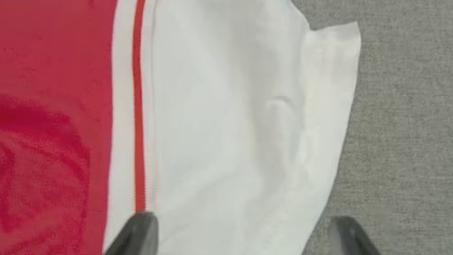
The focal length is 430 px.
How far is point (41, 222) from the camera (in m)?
0.15
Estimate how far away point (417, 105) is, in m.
0.19
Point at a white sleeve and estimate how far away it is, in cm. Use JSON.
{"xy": [252, 83], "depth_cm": 18.3}
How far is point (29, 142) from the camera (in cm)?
16.0
